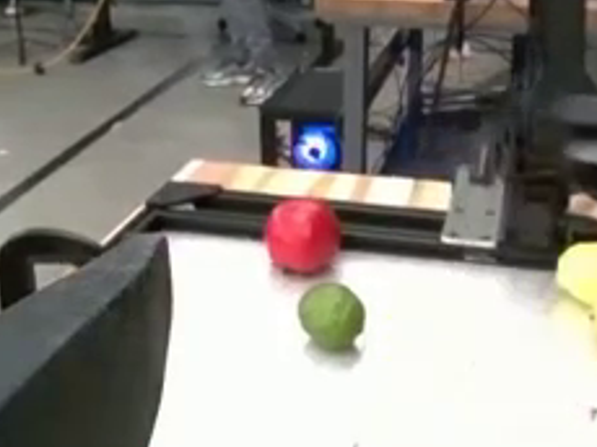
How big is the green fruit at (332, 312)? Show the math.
Actual size ~ 4.8 cm
Edge pixels: (332, 284), (332, 349)
Size in pixels = 349 - 284 = 65 px
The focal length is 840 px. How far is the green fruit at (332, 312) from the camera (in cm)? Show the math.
Distance from the camera = focal length * actual size / size in pixels = 840 * 4.8 / 65 = 62.0 cm
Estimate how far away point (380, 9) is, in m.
2.051
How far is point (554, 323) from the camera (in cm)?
68.0
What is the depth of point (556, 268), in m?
0.743
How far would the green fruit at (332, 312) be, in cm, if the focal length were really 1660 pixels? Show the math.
Distance from the camera = focal length * actual size / size in pixels = 1660 * 4.8 / 65 = 122.6 cm
